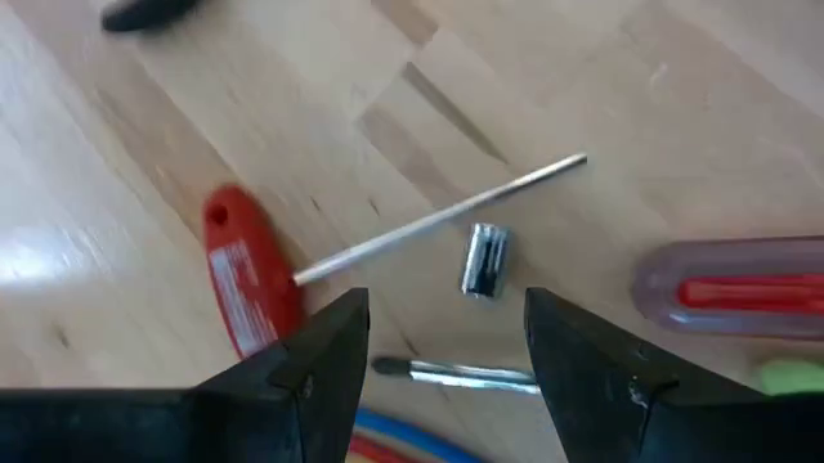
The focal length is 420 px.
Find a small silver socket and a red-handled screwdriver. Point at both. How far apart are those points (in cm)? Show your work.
Small silver socket: at (486, 261), depth: about 12.3 cm
Red-handled screwdriver: at (734, 290), depth: about 9.5 cm
Difference in the image plane: about 5.3 cm
Depth difference = 12.3 - 9.5 = 2.8 cm
Distance = sqrt(difference in the image plane^2 + depth difference^2) = sqrt(5.3^2 + 2.8^2) = 6.0 cm
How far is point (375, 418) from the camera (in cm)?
13.9
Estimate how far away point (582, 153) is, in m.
0.124
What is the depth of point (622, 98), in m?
0.121
